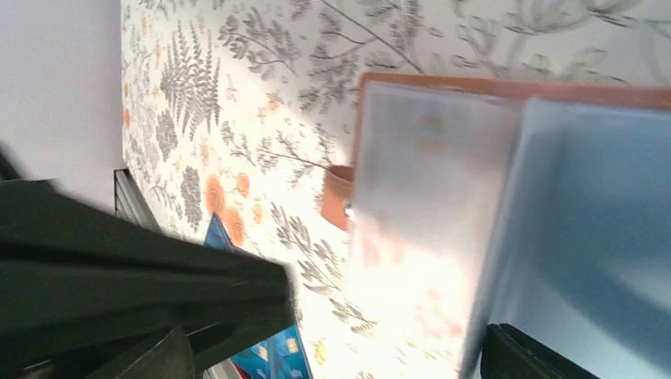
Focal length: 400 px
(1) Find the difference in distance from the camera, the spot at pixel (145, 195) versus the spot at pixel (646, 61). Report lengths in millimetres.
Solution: 421 mm
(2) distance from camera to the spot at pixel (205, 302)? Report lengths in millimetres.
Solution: 94 mm
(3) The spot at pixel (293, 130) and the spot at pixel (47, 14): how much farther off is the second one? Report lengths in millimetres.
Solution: 281 mm
